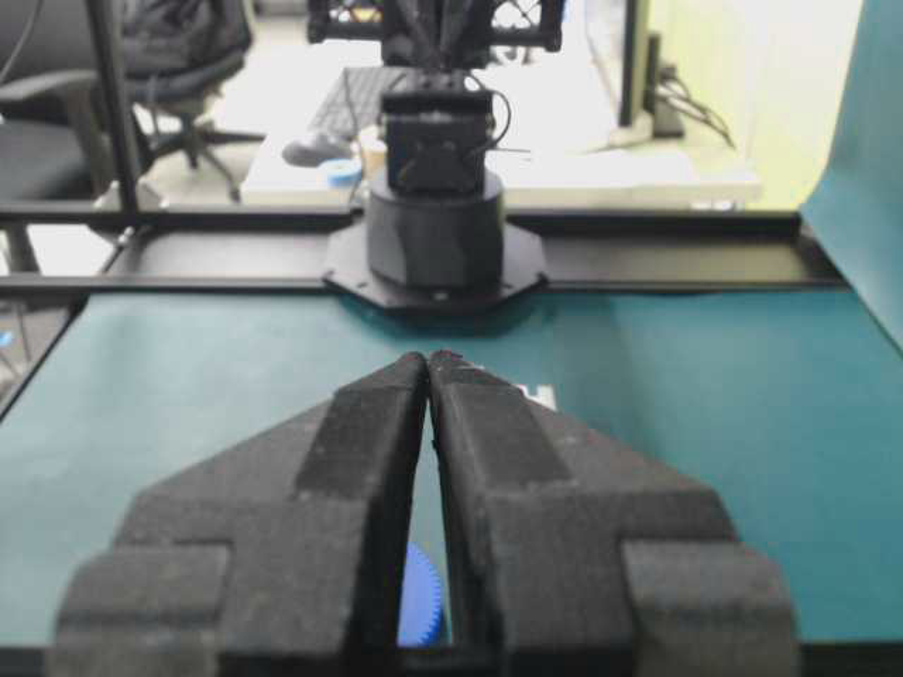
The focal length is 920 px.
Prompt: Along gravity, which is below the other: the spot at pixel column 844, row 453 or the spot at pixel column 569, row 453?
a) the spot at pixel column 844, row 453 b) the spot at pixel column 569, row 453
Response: a

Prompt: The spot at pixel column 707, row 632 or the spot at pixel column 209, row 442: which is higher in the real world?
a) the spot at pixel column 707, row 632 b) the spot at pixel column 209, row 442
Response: a

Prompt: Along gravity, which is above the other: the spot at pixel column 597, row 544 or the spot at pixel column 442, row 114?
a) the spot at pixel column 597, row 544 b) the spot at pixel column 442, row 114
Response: a

